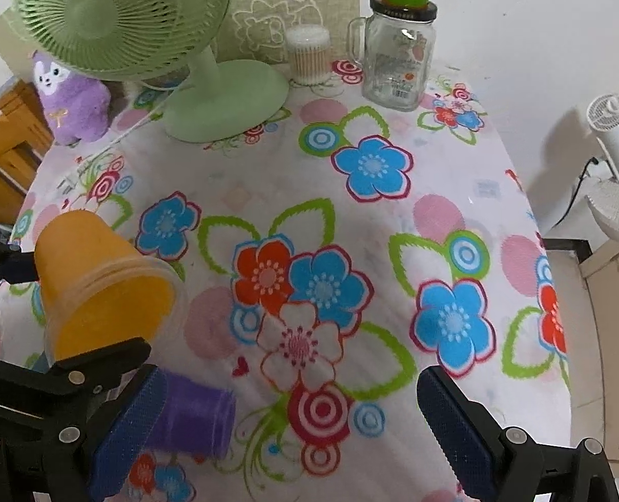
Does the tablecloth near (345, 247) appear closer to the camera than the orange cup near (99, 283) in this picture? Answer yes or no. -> No.
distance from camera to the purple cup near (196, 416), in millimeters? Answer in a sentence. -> The camera is separated from the purple cup near (196, 416) by 170mm.
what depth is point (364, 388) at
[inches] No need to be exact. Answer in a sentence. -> The distance between the lens and point (364, 388) is 9in.
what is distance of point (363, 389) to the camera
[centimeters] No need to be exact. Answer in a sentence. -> From the viewpoint of this photo, point (363, 389) is 22cm away.
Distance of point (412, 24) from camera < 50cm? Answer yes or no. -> Yes.
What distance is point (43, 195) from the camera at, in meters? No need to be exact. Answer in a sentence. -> Point (43, 195) appears at a camera distance of 0.36m.
